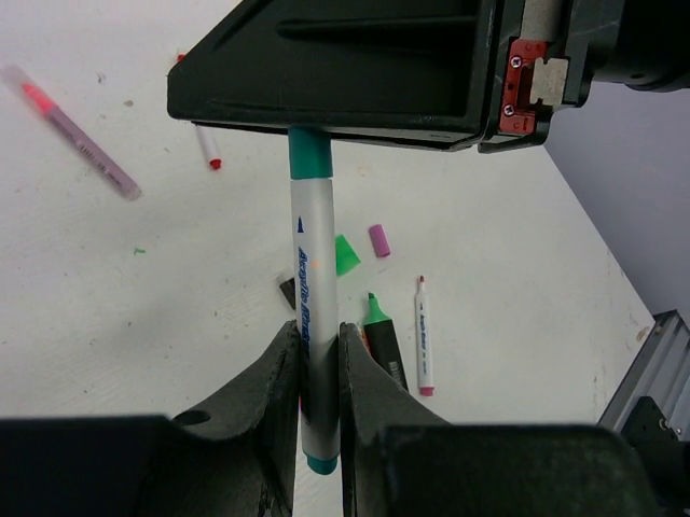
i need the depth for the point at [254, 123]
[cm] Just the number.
10.9
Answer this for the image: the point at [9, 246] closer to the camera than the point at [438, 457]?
no
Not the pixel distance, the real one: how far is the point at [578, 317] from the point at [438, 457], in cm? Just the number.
57.0
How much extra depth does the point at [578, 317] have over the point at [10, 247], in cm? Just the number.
26.9
